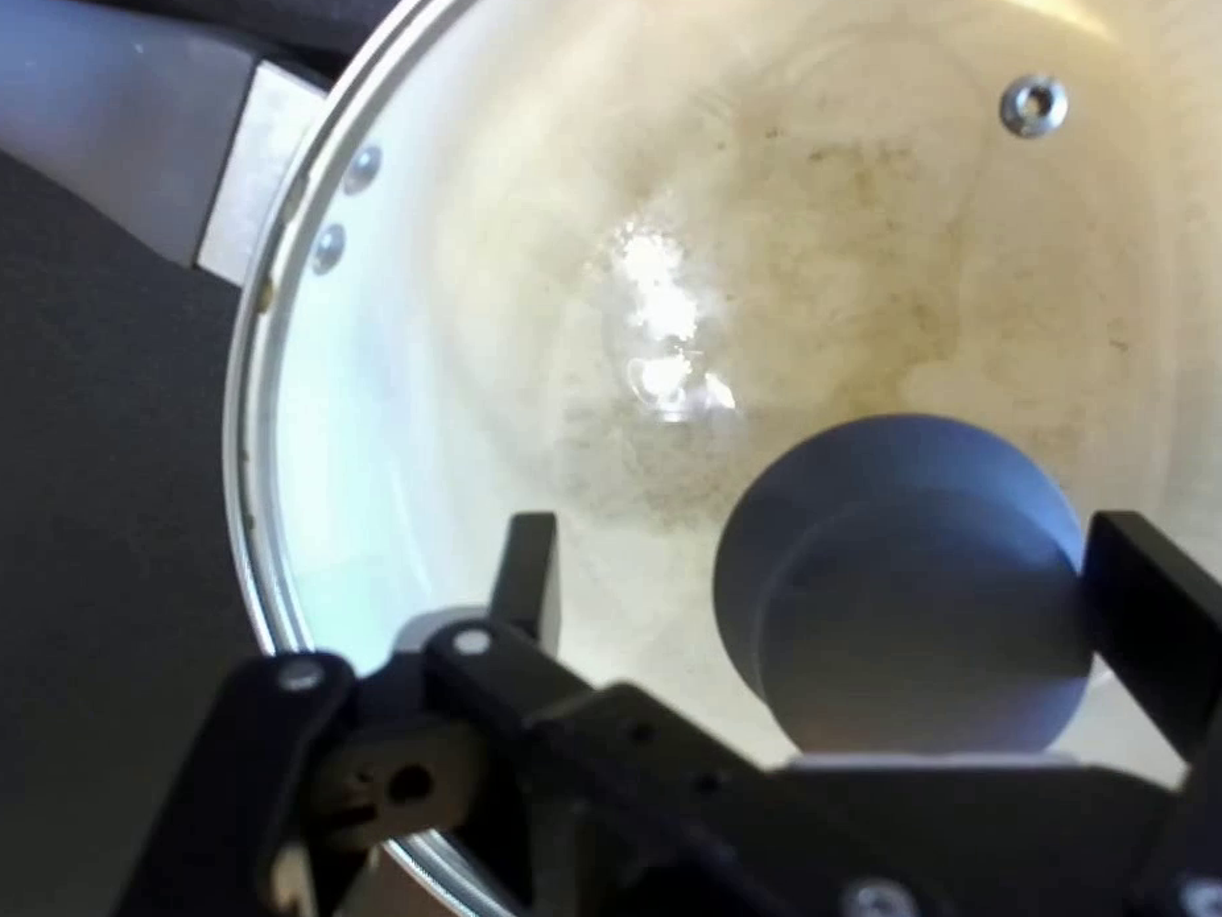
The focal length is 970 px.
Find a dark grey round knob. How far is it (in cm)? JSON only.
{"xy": [908, 582], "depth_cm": 15.3}
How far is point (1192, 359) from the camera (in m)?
0.256
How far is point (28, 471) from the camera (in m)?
0.289
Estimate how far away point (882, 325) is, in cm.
25.9
